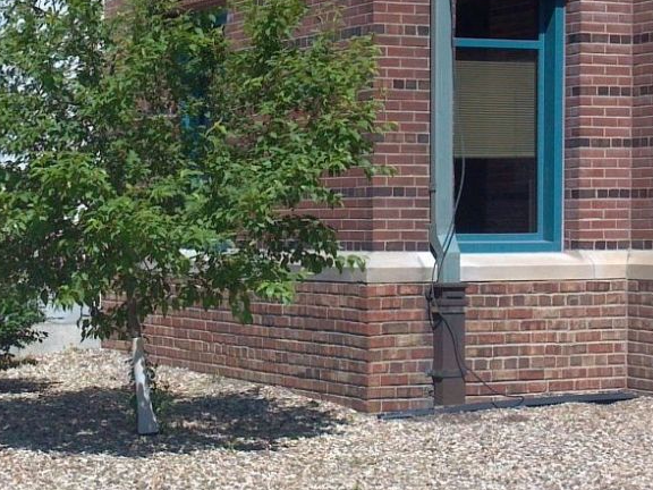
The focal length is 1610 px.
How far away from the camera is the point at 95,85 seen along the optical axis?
33.3 ft

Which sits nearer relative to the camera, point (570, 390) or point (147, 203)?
point (147, 203)

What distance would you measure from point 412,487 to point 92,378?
18.0 feet

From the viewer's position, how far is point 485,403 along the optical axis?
40.1 feet

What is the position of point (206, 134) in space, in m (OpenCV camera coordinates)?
(-0.75, -0.69, 10.06)

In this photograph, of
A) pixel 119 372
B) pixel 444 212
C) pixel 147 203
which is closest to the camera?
pixel 147 203

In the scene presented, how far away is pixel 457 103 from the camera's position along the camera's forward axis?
12.5 metres

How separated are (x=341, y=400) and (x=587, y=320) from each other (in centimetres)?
211

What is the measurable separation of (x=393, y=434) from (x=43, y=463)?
2437 mm

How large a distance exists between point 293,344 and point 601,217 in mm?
2568

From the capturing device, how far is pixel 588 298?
12786 millimetres

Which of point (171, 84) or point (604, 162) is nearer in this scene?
point (171, 84)

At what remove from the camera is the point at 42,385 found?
1377cm

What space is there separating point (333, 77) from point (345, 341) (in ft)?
8.49

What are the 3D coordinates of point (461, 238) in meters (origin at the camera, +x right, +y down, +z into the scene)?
(1.02, -0.05, 12.57)

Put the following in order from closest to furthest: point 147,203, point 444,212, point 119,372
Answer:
point 147,203 < point 444,212 < point 119,372

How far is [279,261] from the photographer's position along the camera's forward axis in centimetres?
1050

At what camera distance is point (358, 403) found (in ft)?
38.9

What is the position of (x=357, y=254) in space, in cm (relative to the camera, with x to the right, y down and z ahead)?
(22, 7, 1171)

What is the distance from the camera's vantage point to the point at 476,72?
1265 centimetres

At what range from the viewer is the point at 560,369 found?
41.6 ft

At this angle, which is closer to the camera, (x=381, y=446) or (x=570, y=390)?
(x=381, y=446)

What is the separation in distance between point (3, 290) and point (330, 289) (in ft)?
9.12
